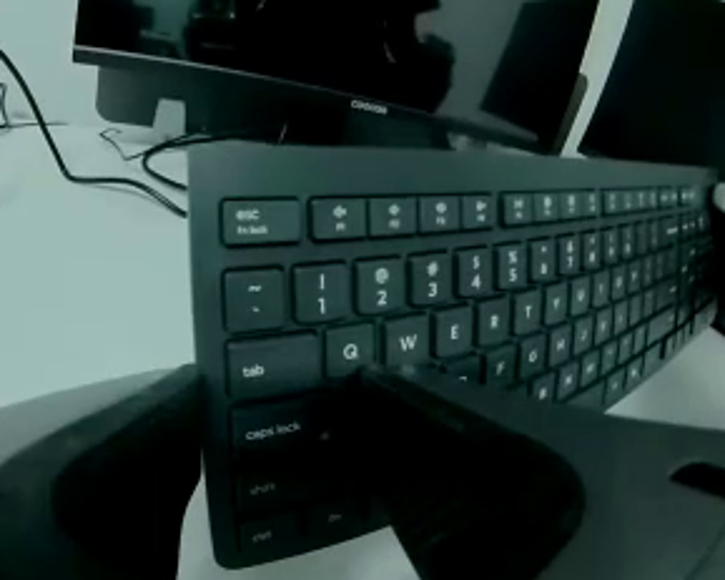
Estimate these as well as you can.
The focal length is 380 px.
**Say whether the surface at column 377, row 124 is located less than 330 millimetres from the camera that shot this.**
No

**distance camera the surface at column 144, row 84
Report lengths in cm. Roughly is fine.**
35

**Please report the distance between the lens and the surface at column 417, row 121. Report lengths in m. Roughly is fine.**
0.42

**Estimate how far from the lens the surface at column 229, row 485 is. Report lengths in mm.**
96

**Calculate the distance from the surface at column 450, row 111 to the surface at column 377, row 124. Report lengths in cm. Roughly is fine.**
13

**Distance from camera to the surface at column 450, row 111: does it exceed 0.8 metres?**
No

